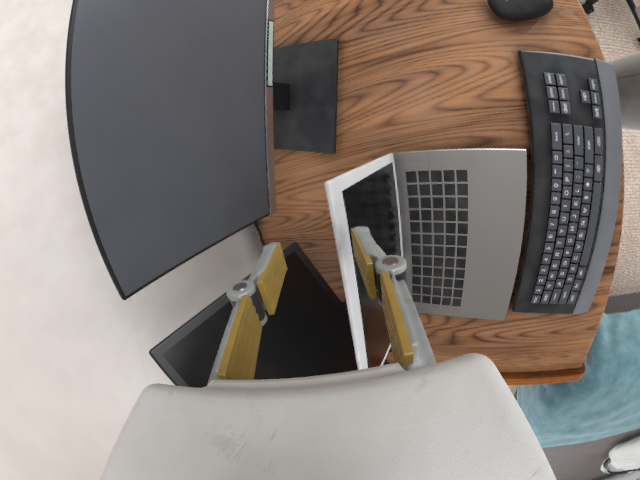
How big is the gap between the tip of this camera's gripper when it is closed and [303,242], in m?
0.348

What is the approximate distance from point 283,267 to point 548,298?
1.367 ft

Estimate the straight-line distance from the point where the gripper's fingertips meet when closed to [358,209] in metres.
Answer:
0.077

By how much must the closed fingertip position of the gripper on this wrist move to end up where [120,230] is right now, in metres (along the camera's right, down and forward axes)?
(-0.184, -0.023, 0.004)

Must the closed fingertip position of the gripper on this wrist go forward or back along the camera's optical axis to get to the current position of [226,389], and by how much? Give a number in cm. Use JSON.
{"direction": "back", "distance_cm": 12.0}

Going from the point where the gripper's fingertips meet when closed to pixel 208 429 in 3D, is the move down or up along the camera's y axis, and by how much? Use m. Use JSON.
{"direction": "down", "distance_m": 0.027}

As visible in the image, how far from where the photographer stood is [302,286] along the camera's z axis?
388 mm

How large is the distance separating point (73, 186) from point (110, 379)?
13.66 inches

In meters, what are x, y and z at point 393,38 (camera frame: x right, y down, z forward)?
(0.107, -0.293, 0.261)

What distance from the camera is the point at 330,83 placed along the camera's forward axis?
335 mm

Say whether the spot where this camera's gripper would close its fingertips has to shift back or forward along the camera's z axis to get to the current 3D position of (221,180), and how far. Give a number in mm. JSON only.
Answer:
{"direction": "forward", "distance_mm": 101}

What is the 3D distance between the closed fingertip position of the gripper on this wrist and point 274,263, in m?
0.031

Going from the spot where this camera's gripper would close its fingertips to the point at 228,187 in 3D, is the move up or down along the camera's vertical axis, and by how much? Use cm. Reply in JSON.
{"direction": "up", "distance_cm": 7.9}

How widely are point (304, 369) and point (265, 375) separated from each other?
64mm

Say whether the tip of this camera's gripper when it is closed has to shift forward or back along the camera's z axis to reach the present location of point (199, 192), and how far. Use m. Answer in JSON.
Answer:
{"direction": "forward", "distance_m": 0.078}

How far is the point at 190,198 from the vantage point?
0.791 ft

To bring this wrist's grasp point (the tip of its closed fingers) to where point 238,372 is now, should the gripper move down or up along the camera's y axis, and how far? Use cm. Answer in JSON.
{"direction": "down", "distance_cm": 3.8}

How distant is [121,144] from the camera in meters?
0.154

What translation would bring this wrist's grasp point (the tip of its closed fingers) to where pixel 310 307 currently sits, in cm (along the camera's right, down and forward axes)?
(-1.4, 9.3, 20.7)

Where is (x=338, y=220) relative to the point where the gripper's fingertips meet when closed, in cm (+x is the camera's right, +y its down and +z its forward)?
(1.6, -2.9, 2.0)
